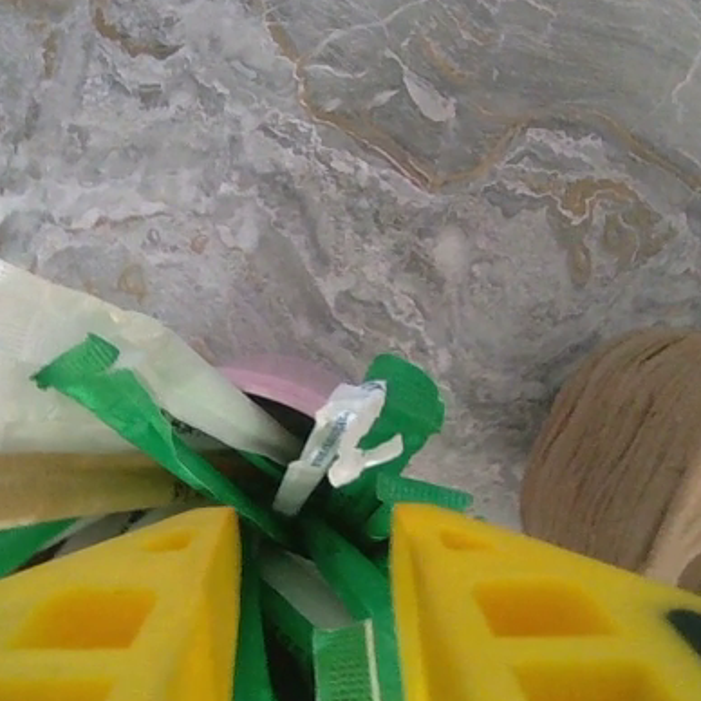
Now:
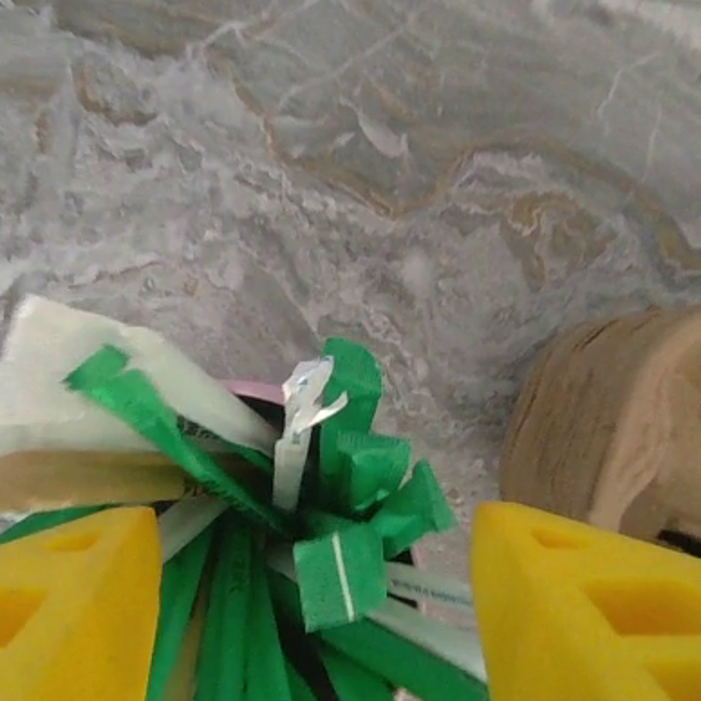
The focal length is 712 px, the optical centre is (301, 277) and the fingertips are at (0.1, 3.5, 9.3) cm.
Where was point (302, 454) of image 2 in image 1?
[319, 474]
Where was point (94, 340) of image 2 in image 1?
[78, 326]
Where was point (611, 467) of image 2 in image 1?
[678, 517]
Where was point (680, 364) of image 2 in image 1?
out of view
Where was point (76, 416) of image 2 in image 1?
[49, 413]
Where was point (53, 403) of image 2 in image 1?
[21, 397]
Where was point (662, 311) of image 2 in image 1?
out of view
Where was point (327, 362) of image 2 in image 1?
[378, 391]
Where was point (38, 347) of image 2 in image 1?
[6, 328]
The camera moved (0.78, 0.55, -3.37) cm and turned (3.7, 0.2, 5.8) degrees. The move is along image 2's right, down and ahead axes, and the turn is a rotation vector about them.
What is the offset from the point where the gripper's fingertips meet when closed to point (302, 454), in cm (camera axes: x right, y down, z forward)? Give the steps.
Match in image 1: (319, 474)
Lens distortion: small
With the camera's turn undone = (319, 474) rotated by (-3.7, -0.2, -5.8) degrees = (339, 522)
Shift in y = 522 - 454 = 68 px
Pixels from centre = 522 - 277 = 245 px
Depth = (focal length * move down - pixels from centre * move ahead) / shift = (712 * 0.55 - 245 * (-3.37)) / 68 = (391.6 - (-825.65)) / 68 = 1217.25 / 68 = 17.9 cm
Right of the camera = (x - centre x) * depth / focal length = (302 - 301) * 17.9 / 712 = 0.0 cm
Down from the camera = (y - centre y) * depth / focal length = (454 - 277) * 17.9 / 712 = 4.4 cm
Offset = (right, down, depth) - fingertips = (0.0, 4.4, 17.9) - (0.1, 3.5, 9.3) = (-0.1, 0.9, 8.6) cm
Would closing now pinch that exact spot? no
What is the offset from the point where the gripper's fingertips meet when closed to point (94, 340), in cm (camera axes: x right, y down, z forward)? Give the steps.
Match in image 1: (78, 326)
Lens distortion: small
With the camera's turn undone = (78, 326) rotated by (-3.7, -0.2, -5.8) degrees = (82, 395)
Shift in y = 395 - 340 = 55 px
Pixels from centre = 395 - 277 = 118 px
Depth = (focal length * move down - pixels from centre * move ahead) / shift = (712 * 0.55 - 118 * (-3.37)) / 55 = (391.6 - (-397.66)) / 55 = 789.26 / 55 = 14.4 cm
Right of the camera = (x - centre x) * depth / focal length = (94 - 301) * 14.4 / 712 = -4.2 cm
Down from the camera = (y - centre y) * depth / focal length = (340 - 277) * 14.4 / 712 = 1.3 cm
Offset = (right, down, depth) - fingertips = (-4.2, 1.3, 14.4) - (0.1, 3.5, 9.3) = (-4.3, -2.2, 5.1) cm
Would closing now pinch that exact spot? no
